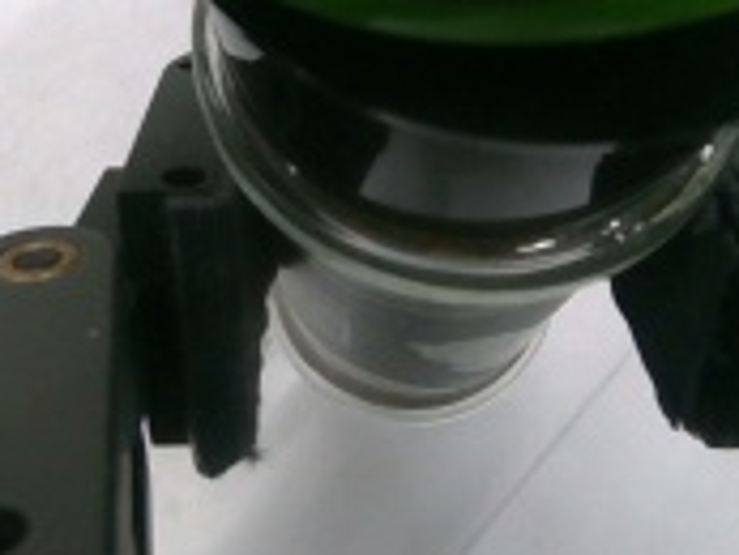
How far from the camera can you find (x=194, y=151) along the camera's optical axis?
0.087m

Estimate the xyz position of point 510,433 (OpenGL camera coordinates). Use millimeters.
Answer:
(26, -28, -173)

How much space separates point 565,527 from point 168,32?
13.0 centimetres

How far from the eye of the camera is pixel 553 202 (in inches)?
2.86

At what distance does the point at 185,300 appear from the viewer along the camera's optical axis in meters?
0.083

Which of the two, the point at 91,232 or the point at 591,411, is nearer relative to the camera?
the point at 91,232

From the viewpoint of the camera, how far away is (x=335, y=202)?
0.252 ft

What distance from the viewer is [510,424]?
174 millimetres

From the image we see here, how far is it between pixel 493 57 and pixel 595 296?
0.137 m

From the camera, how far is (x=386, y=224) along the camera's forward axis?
77mm

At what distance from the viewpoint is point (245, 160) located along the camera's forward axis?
79 millimetres

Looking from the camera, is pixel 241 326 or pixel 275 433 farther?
pixel 275 433

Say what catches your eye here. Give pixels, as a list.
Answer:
- small glass jar (442, 194)

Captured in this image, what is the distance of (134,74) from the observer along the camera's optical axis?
196 mm

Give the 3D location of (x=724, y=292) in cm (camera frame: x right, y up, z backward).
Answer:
(3.2, -0.1, -8.4)

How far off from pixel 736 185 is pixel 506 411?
0.096 m

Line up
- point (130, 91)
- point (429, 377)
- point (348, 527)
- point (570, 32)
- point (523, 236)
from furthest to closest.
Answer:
point (130, 91) > point (348, 527) > point (429, 377) > point (523, 236) > point (570, 32)

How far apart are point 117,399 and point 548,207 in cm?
3.5
